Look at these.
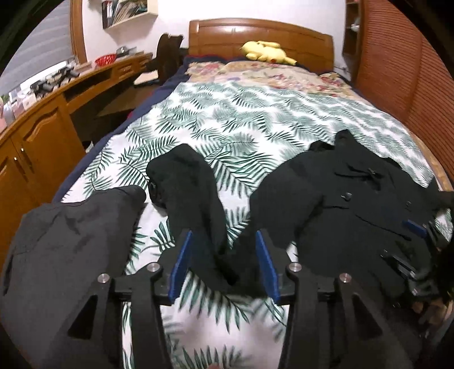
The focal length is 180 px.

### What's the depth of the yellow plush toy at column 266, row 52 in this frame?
The yellow plush toy at column 266, row 52 is at a depth of 107.8 centimeters.

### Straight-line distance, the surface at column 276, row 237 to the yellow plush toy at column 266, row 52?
The segment joining the surface at column 276, row 237 and the yellow plush toy at column 266, row 52 has a length of 149.7 centimeters.

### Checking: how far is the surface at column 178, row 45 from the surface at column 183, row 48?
In the real scene, the surface at column 178, row 45 and the surface at column 183, row 48 are separated by 37.4 centimeters, point to point.

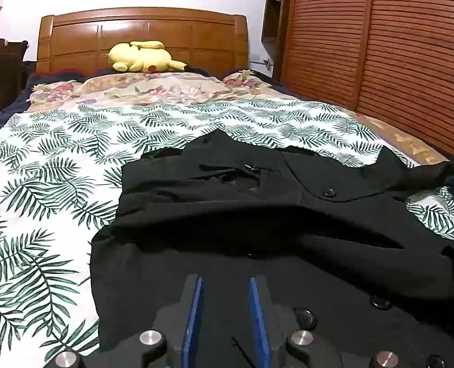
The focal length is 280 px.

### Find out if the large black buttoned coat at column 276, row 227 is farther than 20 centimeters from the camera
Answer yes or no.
Yes.

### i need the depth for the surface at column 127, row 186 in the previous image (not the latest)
The distance from the camera to the surface at column 127, row 186 in the previous image (not the latest) is 23.6 centimeters.

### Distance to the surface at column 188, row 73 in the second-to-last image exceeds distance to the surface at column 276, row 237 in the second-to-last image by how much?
The depth offset of the surface at column 188, row 73 in the second-to-last image relative to the surface at column 276, row 237 in the second-to-last image is 80.6 centimeters.

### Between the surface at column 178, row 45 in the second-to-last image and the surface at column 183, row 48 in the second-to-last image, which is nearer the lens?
From the camera's viewpoint, the closer of the surface at column 183, row 48 in the second-to-last image and the surface at column 178, row 45 in the second-to-last image is the surface at column 178, row 45 in the second-to-last image.

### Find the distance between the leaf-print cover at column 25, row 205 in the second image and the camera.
The leaf-print cover at column 25, row 205 in the second image appears at a camera distance of 32.3 centimeters.

